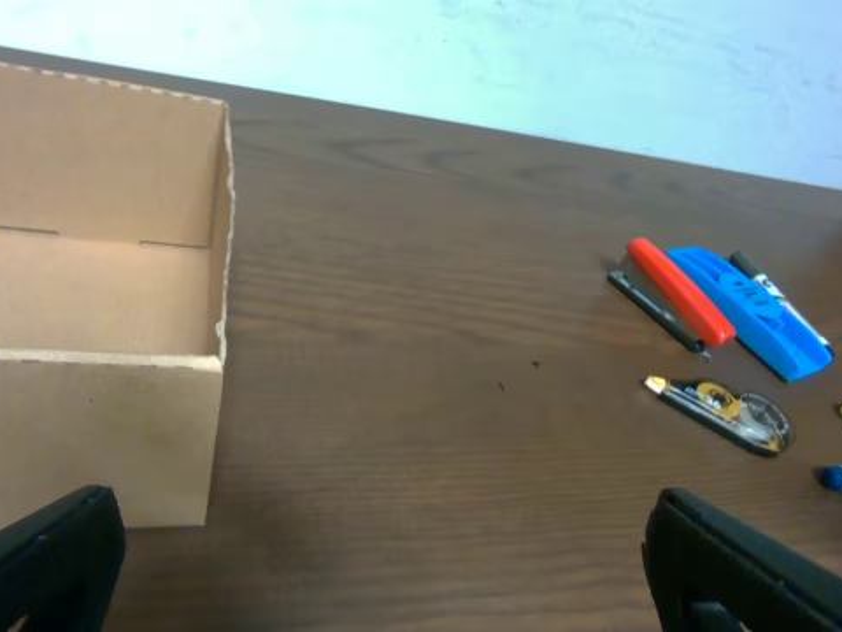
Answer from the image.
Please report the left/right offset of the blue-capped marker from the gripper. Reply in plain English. Estimate: 0.286 m to the right.
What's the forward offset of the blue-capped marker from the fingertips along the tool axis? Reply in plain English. 0.200 m more.
